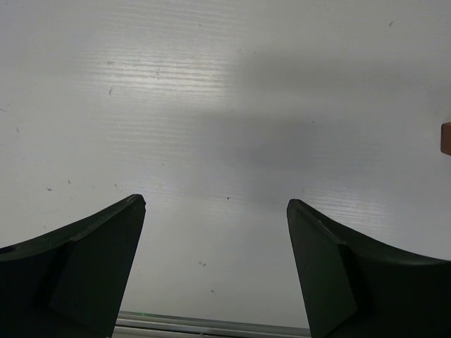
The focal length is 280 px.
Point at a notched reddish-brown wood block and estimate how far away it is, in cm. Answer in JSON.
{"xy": [445, 144], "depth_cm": 25.9}
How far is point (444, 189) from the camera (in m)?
0.282
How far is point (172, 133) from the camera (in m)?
0.277
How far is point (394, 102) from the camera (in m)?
0.258
